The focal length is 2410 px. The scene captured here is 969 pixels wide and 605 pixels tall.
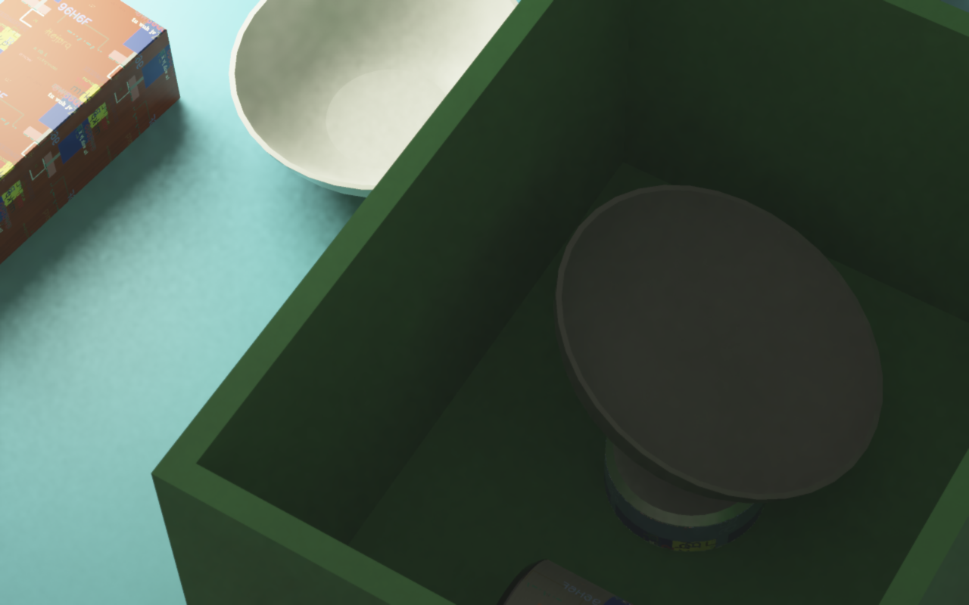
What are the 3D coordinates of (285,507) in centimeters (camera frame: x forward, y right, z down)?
(112.5, -9.3, 9.6)

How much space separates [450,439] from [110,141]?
0.270 m

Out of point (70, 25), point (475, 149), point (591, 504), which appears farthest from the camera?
point (70, 25)

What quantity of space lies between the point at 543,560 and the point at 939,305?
11.34 inches

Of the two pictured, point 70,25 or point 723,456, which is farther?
point 70,25

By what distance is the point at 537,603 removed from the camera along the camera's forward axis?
1.127 metres

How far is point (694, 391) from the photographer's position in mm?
1216

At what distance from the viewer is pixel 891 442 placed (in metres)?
1.257

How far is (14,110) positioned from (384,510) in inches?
11.96

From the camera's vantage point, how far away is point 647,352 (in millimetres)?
1218

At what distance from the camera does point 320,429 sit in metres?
1.122

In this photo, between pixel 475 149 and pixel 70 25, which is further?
pixel 70 25

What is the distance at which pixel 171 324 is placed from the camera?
4.301 ft

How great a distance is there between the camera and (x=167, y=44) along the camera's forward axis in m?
1.355

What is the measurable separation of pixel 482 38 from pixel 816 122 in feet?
0.768

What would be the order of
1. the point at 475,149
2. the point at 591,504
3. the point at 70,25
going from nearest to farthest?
1. the point at 475,149
2. the point at 591,504
3. the point at 70,25

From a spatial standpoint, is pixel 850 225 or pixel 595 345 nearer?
pixel 595 345

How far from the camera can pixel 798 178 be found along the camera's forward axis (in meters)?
1.283

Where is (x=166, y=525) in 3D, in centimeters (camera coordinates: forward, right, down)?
(104.2, -13.7, 9.6)

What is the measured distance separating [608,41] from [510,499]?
0.241 m

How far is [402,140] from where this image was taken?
137.2 centimetres

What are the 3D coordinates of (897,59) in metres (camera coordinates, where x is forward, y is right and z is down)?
(1.167, 0.200, -0.118)

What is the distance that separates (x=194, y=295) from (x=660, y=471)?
0.316m
